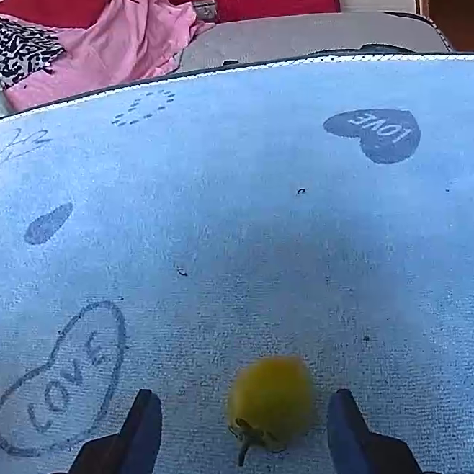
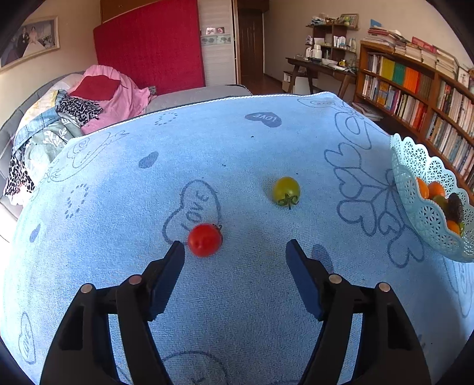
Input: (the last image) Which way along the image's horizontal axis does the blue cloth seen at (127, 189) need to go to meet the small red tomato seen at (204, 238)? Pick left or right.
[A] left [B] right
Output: [B]
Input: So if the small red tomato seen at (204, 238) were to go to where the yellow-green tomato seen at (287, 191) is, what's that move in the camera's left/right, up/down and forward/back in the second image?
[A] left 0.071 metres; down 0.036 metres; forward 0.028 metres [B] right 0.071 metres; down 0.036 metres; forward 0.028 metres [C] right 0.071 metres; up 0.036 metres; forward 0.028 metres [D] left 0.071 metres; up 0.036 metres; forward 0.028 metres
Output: [C]
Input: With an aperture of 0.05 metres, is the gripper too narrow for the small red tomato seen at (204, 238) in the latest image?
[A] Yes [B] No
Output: [B]
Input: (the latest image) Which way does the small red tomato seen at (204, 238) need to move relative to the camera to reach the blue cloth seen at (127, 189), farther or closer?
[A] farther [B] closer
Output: [A]
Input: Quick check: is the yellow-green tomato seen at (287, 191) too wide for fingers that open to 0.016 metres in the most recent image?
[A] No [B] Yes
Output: [B]
